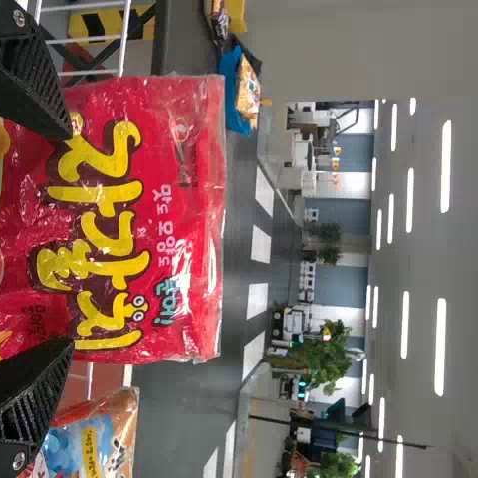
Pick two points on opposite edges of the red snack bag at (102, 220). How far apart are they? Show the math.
Actual span ≈ 14.4 cm
Edge pixels: (98, 360), (107, 81)
Span in the image = √((107 − 98)² + (360 − 81)²) = 279 px
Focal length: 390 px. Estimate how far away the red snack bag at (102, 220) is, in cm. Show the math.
Depth = focal length × actual span ÷ span in the image = 390 × 14.4 ÷ 279 = 20.1 cm
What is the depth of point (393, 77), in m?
1.838
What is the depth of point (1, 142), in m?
0.180
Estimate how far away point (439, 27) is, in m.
1.499
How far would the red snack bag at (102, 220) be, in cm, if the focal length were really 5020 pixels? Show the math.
Depth = focal length × actual span ÷ span in the image = 5020 × 14.4 ÷ 279 = 259.1 cm
